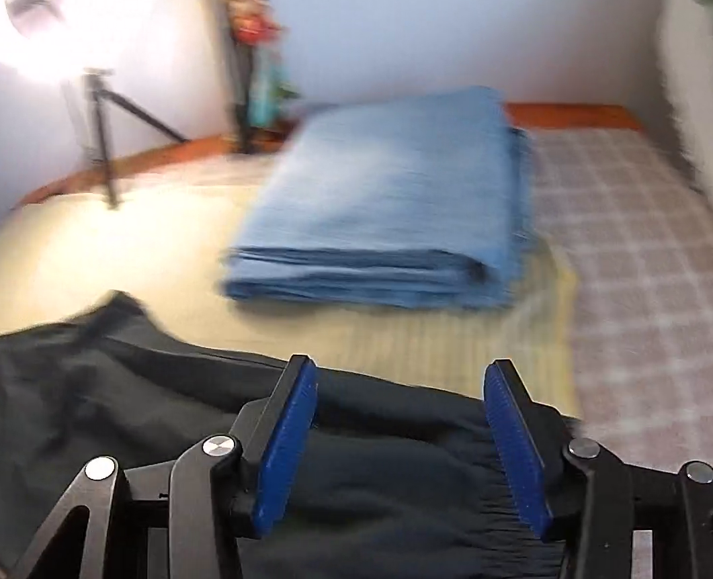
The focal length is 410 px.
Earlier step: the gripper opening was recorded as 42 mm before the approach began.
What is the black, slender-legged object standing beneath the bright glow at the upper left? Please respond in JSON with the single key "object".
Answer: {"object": "tripod stand"}
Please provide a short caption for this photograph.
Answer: Robotic gripper above fabrics
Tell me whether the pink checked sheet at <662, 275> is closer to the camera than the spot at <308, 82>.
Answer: Yes.
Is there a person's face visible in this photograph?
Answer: No, there is no person's face visible in the photograph.
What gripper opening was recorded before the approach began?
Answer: The recorded gripper opening was 42 mm.
